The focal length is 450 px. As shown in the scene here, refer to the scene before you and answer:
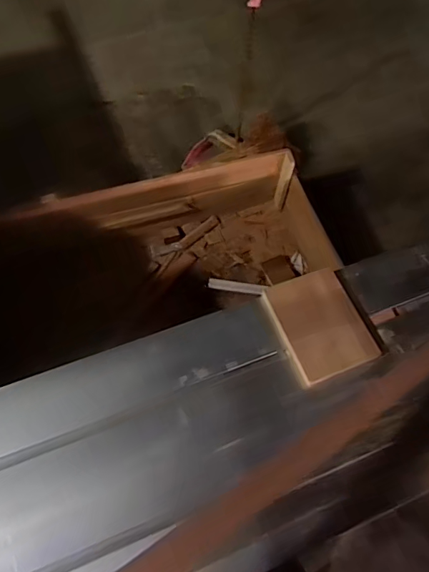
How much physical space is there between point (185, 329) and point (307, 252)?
1.127 m

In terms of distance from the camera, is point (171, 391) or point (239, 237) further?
point (239, 237)

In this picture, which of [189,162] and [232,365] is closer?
[232,365]

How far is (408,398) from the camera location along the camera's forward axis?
27.41 inches

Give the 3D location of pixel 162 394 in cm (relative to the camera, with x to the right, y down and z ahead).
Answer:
(-8.4, 17.6, 73.3)

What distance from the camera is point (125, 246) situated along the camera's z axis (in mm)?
1692

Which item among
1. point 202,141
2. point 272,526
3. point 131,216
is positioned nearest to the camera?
point 272,526

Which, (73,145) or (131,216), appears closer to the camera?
(131,216)

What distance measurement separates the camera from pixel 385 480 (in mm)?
704

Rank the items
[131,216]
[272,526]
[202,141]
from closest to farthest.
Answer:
1. [272,526]
2. [131,216]
3. [202,141]

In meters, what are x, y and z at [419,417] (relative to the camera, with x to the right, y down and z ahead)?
(0.313, 0.200, 0.688)

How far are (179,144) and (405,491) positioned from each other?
1839 millimetres

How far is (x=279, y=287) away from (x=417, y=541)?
1.208 meters

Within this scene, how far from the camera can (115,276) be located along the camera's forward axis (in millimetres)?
1707

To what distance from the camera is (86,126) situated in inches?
85.41

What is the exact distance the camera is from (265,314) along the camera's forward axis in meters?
0.787

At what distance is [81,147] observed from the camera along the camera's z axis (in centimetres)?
220.0

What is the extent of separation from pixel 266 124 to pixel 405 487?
1.740m

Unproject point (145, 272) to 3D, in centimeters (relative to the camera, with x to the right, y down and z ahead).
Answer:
(-26.4, -5.3, 172.2)

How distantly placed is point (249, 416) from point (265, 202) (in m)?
1.181

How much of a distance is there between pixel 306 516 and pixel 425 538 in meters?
1.039

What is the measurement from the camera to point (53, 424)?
0.697 m

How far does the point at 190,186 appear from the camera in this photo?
5.713 ft
